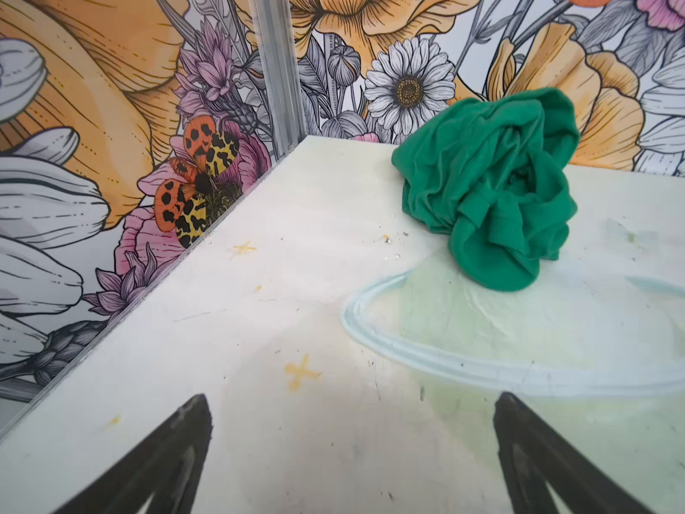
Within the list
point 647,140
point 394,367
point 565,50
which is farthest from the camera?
point 647,140

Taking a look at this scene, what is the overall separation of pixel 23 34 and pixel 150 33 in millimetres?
98

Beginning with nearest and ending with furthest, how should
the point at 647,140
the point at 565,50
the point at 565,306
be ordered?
1. the point at 565,306
2. the point at 565,50
3. the point at 647,140

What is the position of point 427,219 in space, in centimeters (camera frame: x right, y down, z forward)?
(7.9, -3.3, 26.3)

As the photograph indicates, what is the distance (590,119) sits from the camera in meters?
0.349

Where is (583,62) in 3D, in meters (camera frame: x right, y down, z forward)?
(0.282, -0.212, 0.319)

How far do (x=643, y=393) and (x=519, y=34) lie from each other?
0.359 metres

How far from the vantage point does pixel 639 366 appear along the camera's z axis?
0.592 ft

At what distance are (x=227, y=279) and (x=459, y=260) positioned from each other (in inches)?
7.73

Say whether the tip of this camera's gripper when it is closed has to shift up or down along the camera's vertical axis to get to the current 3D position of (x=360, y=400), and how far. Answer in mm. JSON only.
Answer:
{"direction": "down", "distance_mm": 34}

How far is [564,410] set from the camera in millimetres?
167

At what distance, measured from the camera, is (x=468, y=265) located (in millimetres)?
225

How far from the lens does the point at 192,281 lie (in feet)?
0.845

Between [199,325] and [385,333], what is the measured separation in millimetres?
140

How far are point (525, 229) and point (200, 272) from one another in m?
0.272

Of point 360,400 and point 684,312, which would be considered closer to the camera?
point 360,400

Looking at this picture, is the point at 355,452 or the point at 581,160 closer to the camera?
the point at 355,452

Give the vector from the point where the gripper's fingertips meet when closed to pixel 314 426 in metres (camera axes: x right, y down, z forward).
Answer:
(-0.019, 0.044, 0.077)

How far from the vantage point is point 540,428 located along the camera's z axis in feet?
0.251

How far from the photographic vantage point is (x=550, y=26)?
0.311 m

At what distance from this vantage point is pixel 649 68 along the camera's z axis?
30.1 cm

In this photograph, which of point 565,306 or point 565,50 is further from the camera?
point 565,50

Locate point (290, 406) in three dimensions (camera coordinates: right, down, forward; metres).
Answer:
(-0.032, 0.085, 0.181)

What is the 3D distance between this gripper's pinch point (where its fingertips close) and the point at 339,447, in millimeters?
86

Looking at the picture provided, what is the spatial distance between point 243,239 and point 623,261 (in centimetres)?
34.7

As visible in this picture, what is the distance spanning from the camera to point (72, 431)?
0.181m

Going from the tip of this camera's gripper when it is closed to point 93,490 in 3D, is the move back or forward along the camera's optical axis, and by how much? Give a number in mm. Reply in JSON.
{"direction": "back", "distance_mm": 35}
